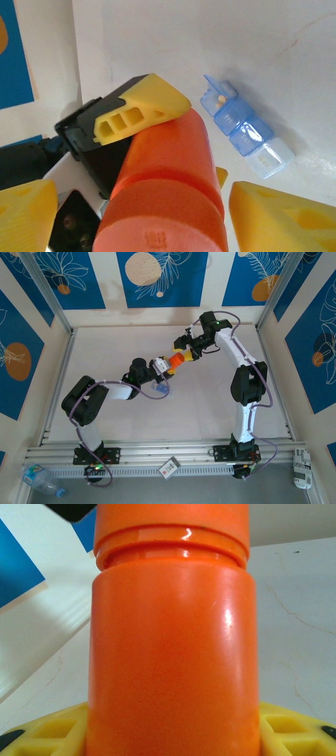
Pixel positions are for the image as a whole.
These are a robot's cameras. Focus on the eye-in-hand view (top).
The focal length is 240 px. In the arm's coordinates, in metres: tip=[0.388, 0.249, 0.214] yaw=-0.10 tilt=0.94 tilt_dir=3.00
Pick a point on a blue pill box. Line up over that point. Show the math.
Blue pill box: at (245, 133)
Where the gripper would land: (143, 191)
Gap right in the image ≈ -0.060 m (as if seen from straight overhead; perspective puts the point's pixel right of the landing spot)
Gap up in the image ≈ -0.067 m (as if seen from straight overhead; perspective puts the point's pixel above the landing spot)
Image right, in the arm's axes = (cos(yaw), sin(yaw)) = (cos(-0.10), sin(-0.10)) = (0.995, -0.100)
Image up, in the arm's axes = (-sin(yaw), cos(yaw)) = (0.100, 0.995)
Move = gap right * image right + gap up * image up = -0.060 * (0.995, -0.100) + (-0.067) * (0.100, 0.995) = (-0.066, -0.061) m
New position = tip + move = (0.388, 0.249) + (-0.066, -0.061) = (0.322, 0.188) m
Length of the move = sqrt((-0.066)^2 + (-0.061)^2) = 0.090 m
Lined up before moving (within 0.02 m)? 0.090 >= 0.02, so no
